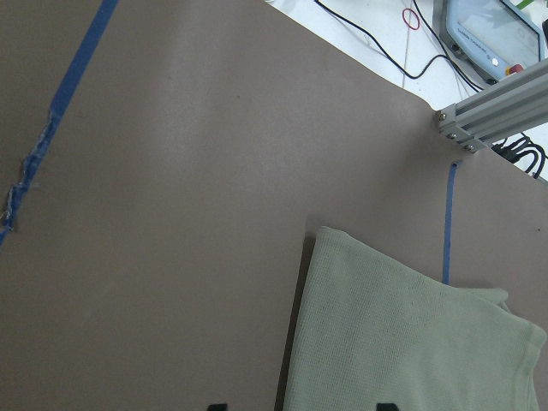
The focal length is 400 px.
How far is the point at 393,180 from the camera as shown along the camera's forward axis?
427mm

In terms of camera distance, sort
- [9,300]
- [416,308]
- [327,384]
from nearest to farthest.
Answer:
[9,300]
[327,384]
[416,308]

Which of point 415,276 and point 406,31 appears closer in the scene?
point 415,276

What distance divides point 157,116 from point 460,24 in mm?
654

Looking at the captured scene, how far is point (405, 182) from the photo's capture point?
43.5cm

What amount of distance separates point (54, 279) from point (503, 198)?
520 mm

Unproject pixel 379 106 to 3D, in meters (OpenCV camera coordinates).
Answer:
(0.117, -0.113, 0.443)

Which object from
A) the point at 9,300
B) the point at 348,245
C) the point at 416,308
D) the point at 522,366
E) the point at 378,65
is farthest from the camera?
the point at 378,65

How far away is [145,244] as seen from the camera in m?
0.284

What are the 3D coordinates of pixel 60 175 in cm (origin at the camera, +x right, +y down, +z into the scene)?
(-14.3, -2.2, 26.6)

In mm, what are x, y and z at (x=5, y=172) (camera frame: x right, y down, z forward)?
(-170, -22, 251)

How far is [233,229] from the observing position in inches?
12.63

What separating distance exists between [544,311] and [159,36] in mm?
551

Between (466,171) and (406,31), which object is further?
(406,31)

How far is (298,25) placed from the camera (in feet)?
1.341

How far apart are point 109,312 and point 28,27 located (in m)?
0.207

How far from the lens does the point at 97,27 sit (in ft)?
0.992

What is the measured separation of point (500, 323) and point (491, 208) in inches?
5.53

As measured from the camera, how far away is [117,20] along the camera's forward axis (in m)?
0.312

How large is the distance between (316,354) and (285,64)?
269 millimetres

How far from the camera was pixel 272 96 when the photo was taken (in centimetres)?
37.1

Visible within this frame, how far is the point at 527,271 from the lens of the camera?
20.18 inches

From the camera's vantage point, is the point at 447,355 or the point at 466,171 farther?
the point at 466,171
